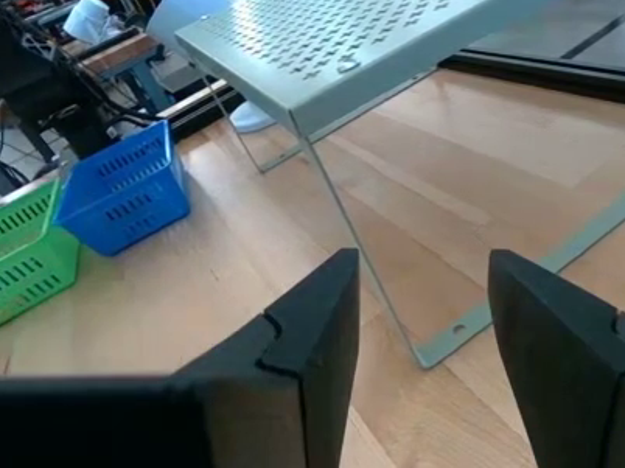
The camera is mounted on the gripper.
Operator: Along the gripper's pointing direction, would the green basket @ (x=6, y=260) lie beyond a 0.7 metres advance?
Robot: no
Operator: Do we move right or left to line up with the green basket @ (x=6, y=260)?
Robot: left
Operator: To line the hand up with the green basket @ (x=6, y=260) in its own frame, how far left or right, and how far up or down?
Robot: left 0.322 metres and down 0.148 metres
